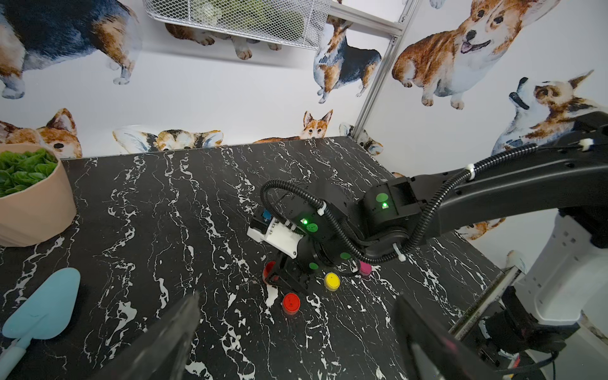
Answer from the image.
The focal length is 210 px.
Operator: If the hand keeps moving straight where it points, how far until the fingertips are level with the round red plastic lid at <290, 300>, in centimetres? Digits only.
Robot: 21
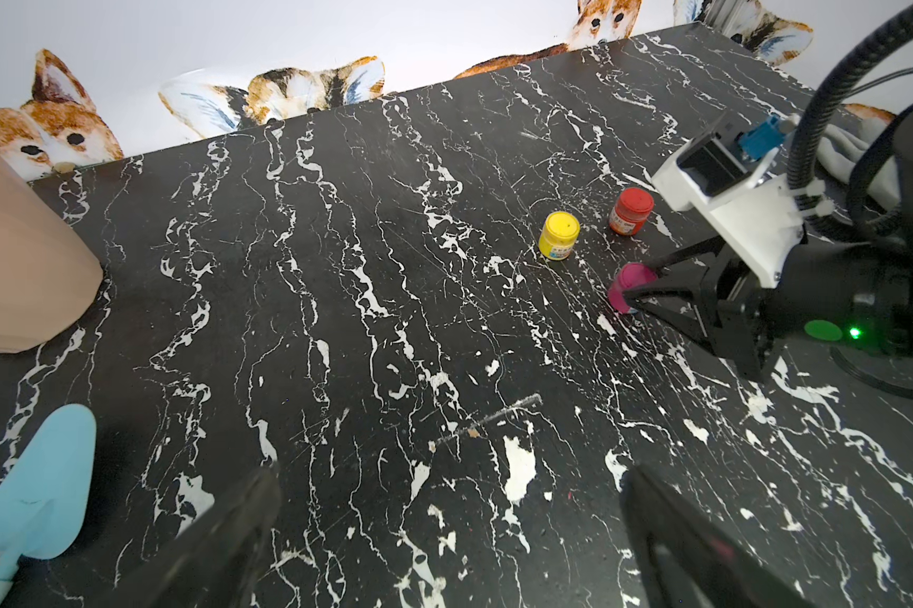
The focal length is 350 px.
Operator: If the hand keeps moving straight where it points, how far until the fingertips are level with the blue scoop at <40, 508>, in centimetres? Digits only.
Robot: 9
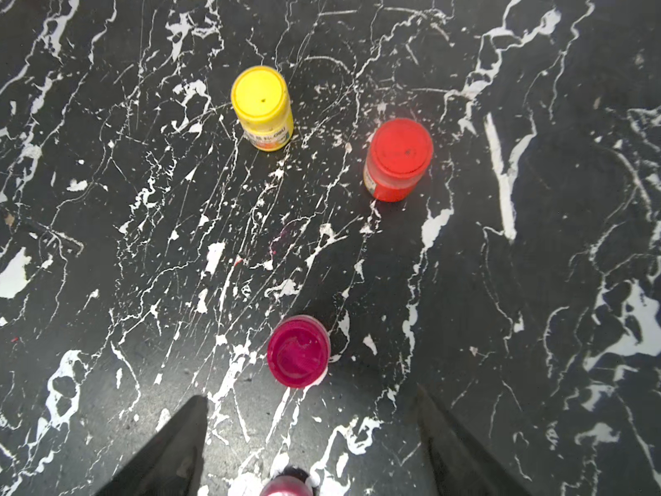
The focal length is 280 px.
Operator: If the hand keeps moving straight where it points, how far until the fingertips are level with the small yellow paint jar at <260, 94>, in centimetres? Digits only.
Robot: 12
